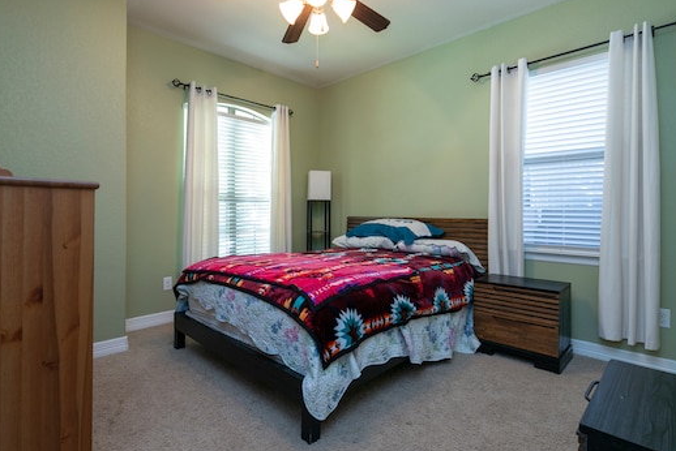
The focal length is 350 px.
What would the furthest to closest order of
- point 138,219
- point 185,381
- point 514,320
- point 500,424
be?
point 138,219
point 514,320
point 185,381
point 500,424

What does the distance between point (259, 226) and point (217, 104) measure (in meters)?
1.39

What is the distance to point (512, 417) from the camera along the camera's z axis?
6.30ft

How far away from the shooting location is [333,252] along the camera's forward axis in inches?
129

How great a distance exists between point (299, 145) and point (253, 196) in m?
0.99

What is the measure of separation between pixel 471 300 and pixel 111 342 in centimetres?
277

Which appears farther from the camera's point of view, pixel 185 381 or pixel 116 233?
pixel 116 233

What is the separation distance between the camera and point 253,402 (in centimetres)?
200

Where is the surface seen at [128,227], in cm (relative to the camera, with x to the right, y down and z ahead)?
(-190, 1, 304)

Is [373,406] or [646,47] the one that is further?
[646,47]

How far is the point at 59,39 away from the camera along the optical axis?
228cm

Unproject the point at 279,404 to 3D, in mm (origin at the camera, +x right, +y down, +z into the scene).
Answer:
(-333, 1002, 1983)

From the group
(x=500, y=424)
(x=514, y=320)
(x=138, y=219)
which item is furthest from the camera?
(x=138, y=219)

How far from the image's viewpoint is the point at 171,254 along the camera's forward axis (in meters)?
3.36

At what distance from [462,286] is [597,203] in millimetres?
1171

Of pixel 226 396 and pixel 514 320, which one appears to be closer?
pixel 226 396

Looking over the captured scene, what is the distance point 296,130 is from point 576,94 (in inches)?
114

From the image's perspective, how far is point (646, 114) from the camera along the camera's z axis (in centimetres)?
240

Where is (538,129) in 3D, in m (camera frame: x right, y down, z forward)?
(1.63, -0.80, 2.93)

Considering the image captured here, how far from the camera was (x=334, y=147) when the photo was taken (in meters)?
4.53

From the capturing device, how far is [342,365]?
1787mm

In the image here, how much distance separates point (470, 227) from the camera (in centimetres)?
329

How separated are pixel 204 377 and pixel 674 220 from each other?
3.26 m
